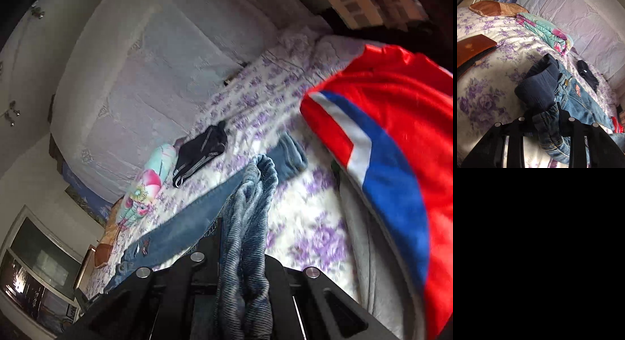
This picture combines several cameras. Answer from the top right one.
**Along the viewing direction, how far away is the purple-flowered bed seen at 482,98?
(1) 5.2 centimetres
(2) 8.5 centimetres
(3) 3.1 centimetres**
(2)

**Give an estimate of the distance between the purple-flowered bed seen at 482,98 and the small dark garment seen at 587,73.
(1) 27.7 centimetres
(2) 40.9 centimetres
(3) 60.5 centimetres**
(3)

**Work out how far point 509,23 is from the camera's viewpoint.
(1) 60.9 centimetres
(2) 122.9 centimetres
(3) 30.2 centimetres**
(3)

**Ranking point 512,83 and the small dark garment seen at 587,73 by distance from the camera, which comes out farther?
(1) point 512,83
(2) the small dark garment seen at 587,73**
(2)

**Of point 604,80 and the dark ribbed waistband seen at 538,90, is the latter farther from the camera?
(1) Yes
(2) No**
(2)

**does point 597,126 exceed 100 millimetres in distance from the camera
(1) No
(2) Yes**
(1)

